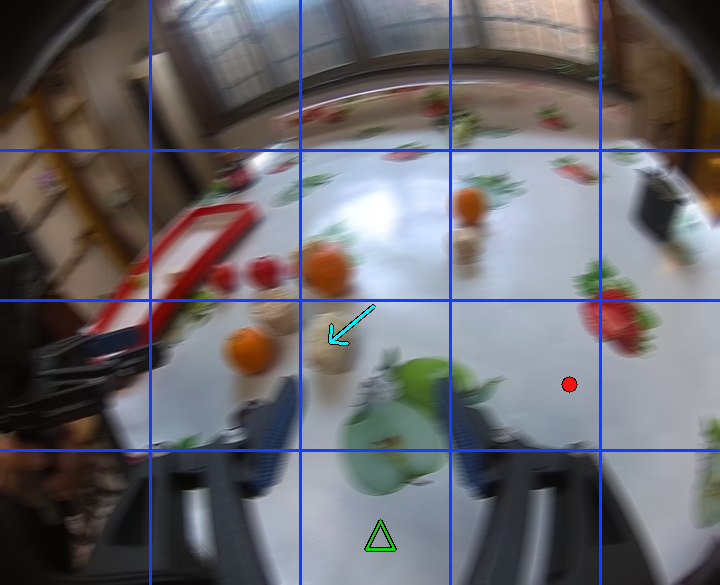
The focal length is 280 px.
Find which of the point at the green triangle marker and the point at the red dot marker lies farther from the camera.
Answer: That would be the point at the red dot marker.
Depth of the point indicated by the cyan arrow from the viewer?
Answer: It's about 17.1 centimetres away.
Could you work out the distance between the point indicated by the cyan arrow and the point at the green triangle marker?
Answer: Looks like 12.0 centimetres.
